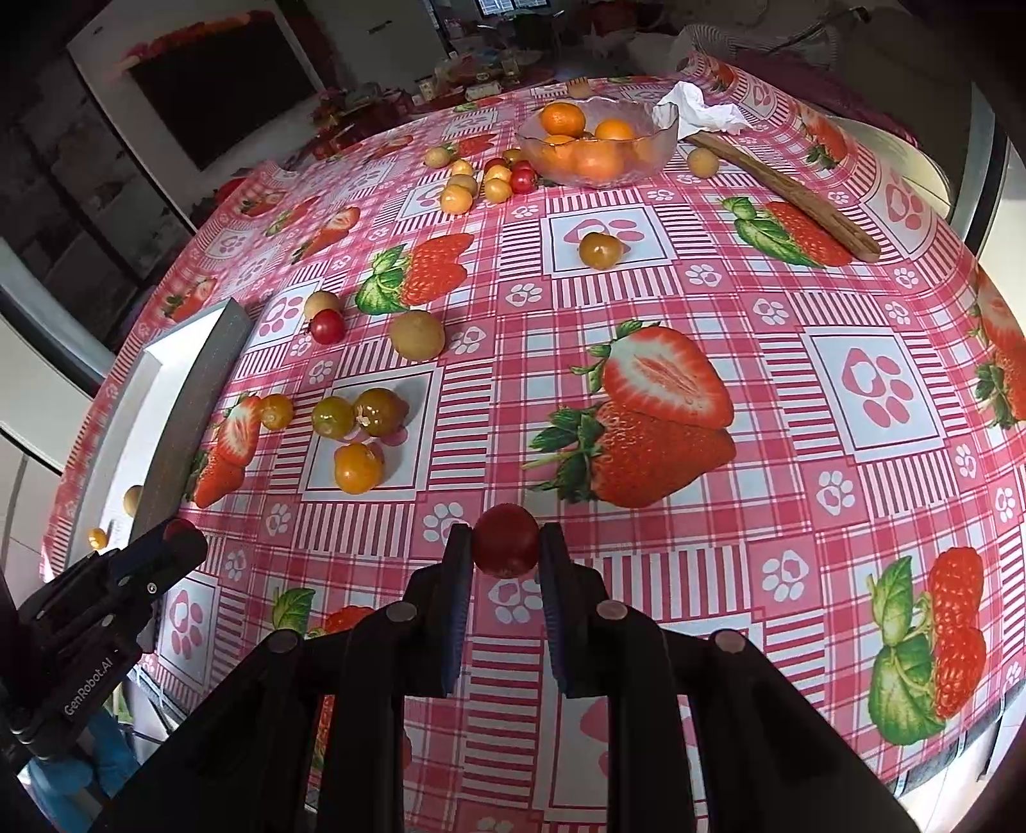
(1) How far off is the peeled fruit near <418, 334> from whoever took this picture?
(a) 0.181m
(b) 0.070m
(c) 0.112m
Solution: (a)
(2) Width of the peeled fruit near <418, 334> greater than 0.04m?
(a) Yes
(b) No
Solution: (b)
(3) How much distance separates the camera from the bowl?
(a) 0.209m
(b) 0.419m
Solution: (a)
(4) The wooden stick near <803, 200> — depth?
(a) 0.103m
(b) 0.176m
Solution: (b)
